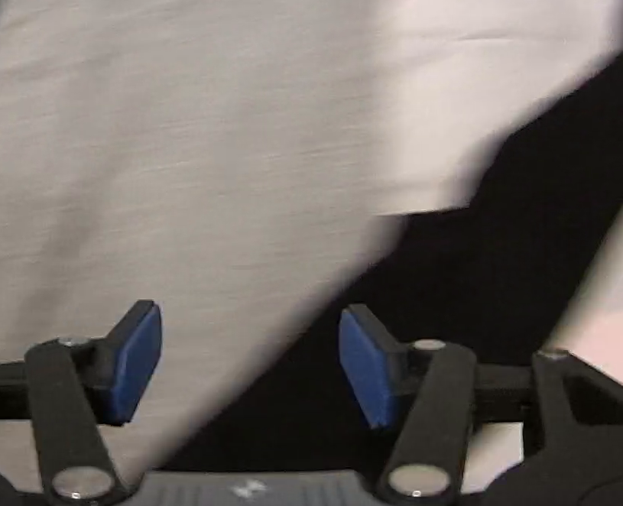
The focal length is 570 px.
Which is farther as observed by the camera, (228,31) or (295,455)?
(228,31)

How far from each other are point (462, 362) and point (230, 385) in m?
0.158

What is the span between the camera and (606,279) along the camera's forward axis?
257 mm

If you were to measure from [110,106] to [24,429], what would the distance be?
177 mm

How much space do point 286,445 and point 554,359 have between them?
0.153 m

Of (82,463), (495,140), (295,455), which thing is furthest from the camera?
(495,140)

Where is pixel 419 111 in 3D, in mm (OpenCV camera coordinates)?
(59, -74, 296)

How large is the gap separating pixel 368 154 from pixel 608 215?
4.99 inches

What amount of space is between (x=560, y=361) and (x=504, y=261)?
6.56 inches

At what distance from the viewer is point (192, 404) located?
0.766 ft

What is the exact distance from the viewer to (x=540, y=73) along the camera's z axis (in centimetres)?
30.7

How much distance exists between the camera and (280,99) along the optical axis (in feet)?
0.965

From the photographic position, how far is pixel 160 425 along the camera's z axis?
230mm

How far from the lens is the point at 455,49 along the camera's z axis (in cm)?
31.4

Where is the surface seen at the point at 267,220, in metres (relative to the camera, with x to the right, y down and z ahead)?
(-0.020, -0.015, 0.267)

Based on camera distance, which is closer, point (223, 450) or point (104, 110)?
point (223, 450)

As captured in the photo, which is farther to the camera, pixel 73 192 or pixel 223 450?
pixel 73 192

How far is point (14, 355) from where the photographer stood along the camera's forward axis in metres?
0.241

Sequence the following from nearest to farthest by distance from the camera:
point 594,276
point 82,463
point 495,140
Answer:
1. point 82,463
2. point 594,276
3. point 495,140

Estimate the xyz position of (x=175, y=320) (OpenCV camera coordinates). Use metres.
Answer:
(-0.060, 0.031, 0.248)

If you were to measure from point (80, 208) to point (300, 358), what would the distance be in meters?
0.133

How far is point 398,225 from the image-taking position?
26.5cm

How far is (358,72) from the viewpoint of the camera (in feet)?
0.988
